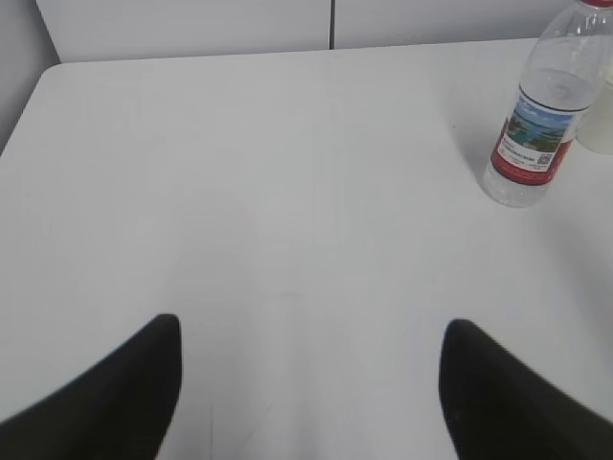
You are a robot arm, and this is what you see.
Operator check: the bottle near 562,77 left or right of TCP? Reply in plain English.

Relative to my fingers, the bottle near 562,77 is on my right.

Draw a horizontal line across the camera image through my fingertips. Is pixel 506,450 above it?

No.

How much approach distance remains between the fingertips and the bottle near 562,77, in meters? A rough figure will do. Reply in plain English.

Measured along the approach axis, the fingertips are short of the bottle near 562,77 by 0.29 meters.

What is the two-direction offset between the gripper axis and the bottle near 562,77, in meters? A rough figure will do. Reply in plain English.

The sideways and vertical offset from the gripper's axis to the bottle near 562,77 is 0.20 meters right and 0.04 meters up.

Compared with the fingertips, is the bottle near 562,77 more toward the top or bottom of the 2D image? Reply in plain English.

The bottle near 562,77 is nearer the top of the 2D image than the fingertips.

